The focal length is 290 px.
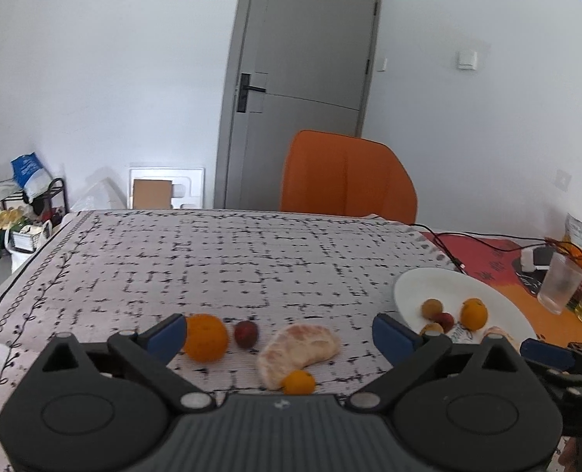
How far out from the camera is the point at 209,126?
1535 millimetres

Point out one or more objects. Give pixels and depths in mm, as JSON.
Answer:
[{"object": "dark red plum", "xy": [246, 334], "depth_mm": 239}, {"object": "big orange", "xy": [205, 338], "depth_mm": 212}, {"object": "small orange", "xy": [298, 382], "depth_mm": 195}]

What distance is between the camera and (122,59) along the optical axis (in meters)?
1.213

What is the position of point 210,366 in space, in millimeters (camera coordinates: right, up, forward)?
(-67, -109, 218)

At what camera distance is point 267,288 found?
1.068ft

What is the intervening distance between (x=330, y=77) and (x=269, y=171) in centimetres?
70.8

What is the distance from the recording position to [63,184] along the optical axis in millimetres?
1361

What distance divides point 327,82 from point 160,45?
1.010 meters

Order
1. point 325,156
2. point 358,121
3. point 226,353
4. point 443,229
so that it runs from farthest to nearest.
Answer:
1. point 358,121
2. point 443,229
3. point 325,156
4. point 226,353

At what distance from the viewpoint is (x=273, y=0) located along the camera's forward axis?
127.0 cm

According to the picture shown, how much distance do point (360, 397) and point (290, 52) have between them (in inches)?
69.96

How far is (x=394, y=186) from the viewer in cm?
88.5

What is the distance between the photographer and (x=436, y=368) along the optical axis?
7.4cm

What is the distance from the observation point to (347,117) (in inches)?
67.29

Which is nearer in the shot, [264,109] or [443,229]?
[443,229]

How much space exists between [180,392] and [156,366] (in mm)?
14

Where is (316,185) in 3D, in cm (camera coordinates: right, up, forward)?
(7.1, 14.0, 79.4)
